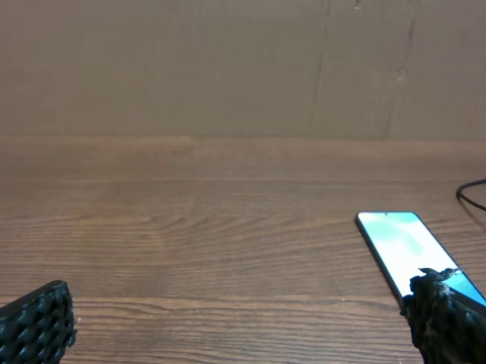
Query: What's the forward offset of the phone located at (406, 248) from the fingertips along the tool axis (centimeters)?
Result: ~21.1 centimeters
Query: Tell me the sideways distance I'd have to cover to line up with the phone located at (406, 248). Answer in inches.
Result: Right by 7.3 inches
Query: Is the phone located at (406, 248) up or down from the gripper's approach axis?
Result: Down
